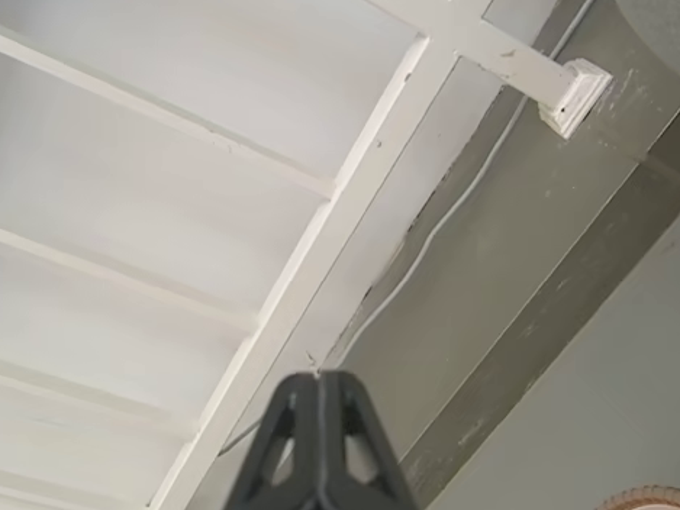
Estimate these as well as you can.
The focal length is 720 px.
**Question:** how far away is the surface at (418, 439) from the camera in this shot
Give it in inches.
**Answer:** 31.3

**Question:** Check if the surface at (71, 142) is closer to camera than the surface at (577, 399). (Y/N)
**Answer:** N.

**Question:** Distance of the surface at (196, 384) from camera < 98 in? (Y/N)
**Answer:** Y.

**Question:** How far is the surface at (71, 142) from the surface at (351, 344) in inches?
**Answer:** 19.1

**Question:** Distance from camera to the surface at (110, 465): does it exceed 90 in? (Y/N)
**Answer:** N.

